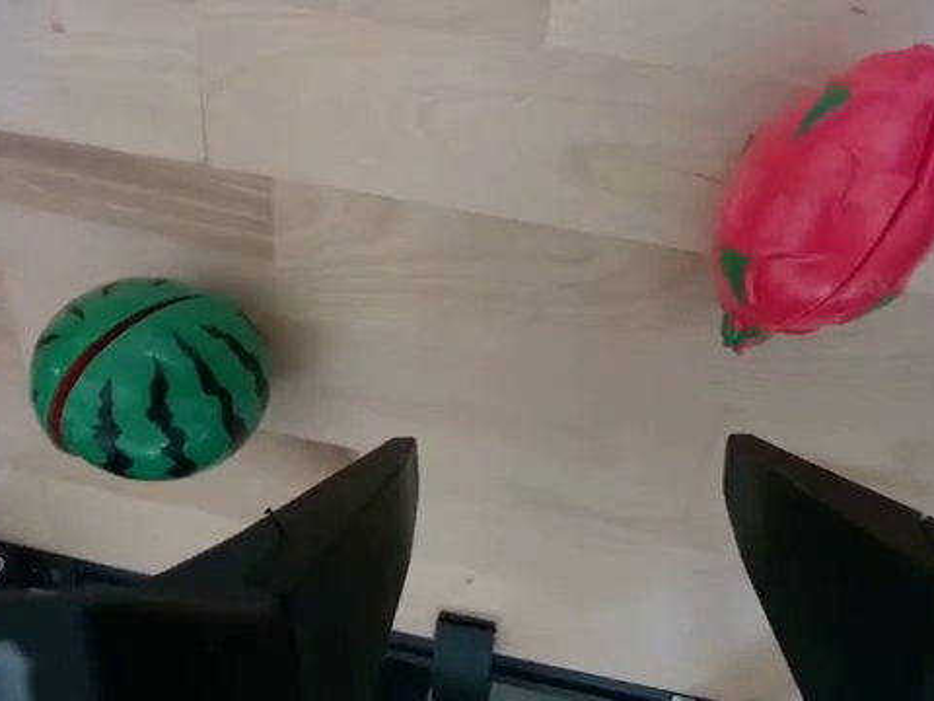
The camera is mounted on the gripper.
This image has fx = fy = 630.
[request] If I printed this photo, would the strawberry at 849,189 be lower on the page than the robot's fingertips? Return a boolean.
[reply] false
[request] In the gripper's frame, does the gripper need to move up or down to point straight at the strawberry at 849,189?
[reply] up
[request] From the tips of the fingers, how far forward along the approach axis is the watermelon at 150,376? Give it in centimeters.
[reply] roughly 5.6 centimeters
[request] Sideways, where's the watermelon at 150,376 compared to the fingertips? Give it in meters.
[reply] left 0.105 meters
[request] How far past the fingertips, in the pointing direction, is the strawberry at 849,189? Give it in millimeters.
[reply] roughly 37 millimeters
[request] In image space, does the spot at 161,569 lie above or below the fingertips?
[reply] below
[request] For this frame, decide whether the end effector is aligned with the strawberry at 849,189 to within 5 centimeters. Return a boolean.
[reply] false
